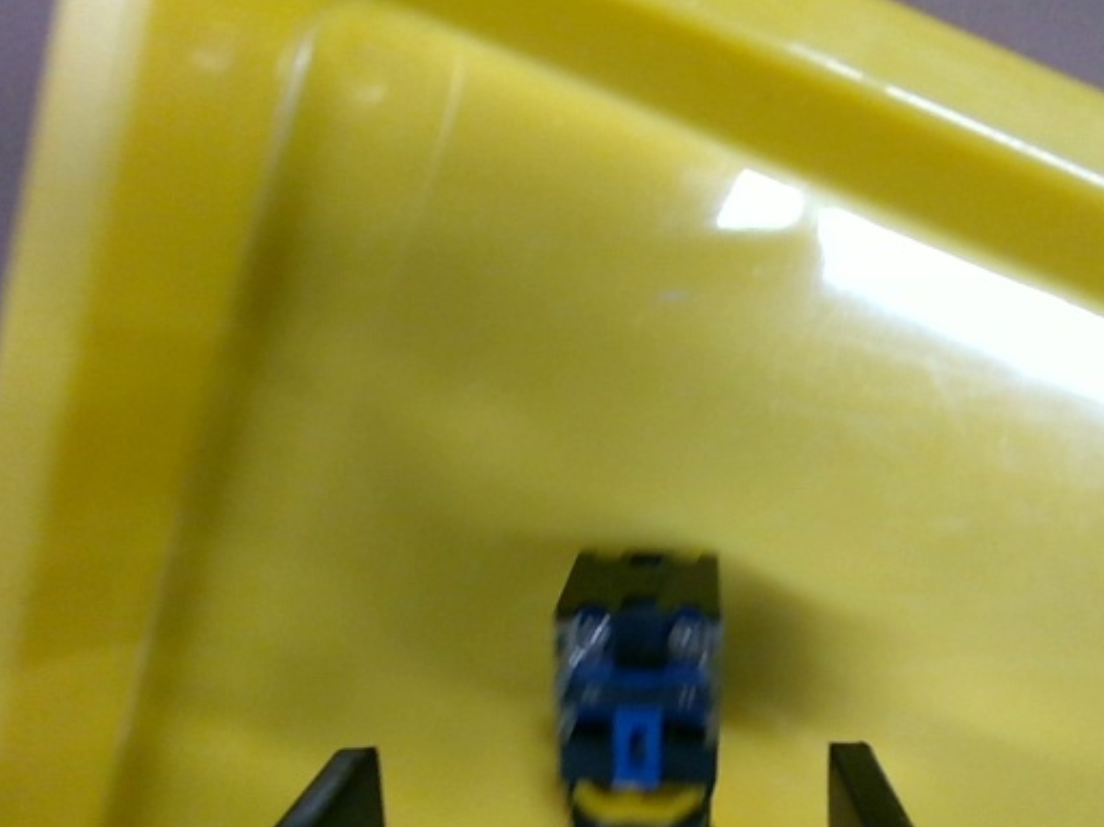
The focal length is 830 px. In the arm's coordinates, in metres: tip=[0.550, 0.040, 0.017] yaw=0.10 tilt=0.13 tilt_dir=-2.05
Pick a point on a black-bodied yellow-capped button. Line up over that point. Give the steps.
Black-bodied yellow-capped button: at (638, 774)
Spot straight below the gripper: (605, 767)
Error right in the picture: about 0.008 m
Error up in the picture: about 0.008 m
Picture right, in the arm's axes = (cos(yaw), sin(yaw)) = (cos(0.10), sin(0.10)) = (0.995, 0.100)
Picture up, in the arm's axes = (-sin(yaw), cos(yaw)) = (-0.100, 0.995)
Move = error right * picture right + error up * picture up = 0.008 * (0.995, 0.100) + 0.008 * (-0.100, 0.995) = (0.007, 0.009) m
New position = tip + move = (0.550, 0.040) + (0.007, 0.009) = (0.557, 0.049) m
Distance to move = sqrt(0.007^2 + 0.009^2) = 0.011 m
Lined up to begin with (within 0.02 m)? 0.011 < 0.02, so yes
